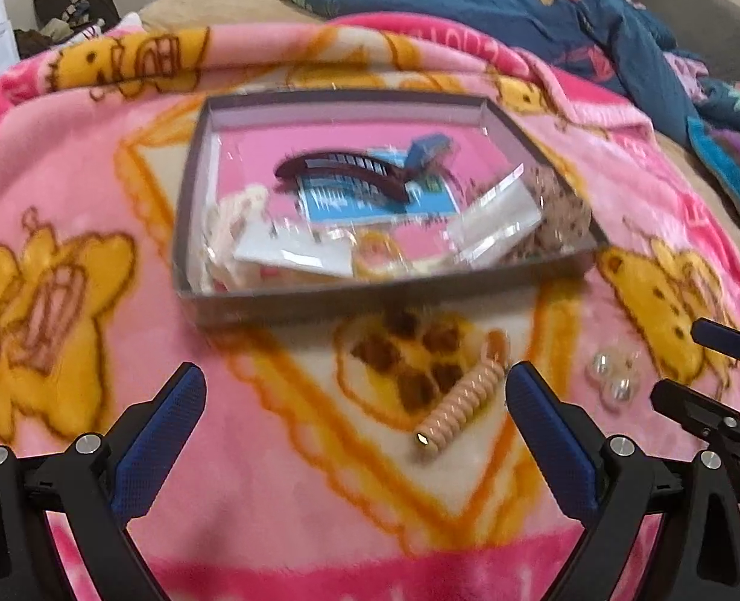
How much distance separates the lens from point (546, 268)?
238 millimetres

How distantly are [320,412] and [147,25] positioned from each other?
34.71 inches

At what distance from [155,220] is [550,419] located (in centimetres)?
27.4

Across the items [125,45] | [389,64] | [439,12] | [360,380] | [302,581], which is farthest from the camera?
[439,12]

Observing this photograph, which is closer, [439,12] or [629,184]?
[629,184]

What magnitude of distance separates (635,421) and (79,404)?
13.67 inches

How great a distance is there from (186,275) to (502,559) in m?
0.231

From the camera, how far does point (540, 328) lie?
23.9 cm

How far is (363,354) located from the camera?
0.693 ft

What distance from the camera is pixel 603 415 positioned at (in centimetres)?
20.3

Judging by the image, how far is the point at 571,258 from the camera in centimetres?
23.8

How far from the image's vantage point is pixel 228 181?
0.274m

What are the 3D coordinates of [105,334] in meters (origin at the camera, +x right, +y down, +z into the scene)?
(-0.162, 0.025, 0.186)

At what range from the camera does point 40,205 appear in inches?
8.88

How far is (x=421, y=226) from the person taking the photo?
27.3 cm

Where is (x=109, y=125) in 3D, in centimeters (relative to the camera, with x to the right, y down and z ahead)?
(-28.2, -18.3, 29.5)

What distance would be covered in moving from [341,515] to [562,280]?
232mm

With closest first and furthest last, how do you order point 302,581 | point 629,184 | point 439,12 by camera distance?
point 302,581 → point 629,184 → point 439,12

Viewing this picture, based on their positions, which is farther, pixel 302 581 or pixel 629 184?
pixel 629 184

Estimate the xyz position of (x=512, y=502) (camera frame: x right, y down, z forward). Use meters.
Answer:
(0.078, 0.111, 0.170)

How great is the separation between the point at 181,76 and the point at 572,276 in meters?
0.477

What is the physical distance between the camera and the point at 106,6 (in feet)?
3.574
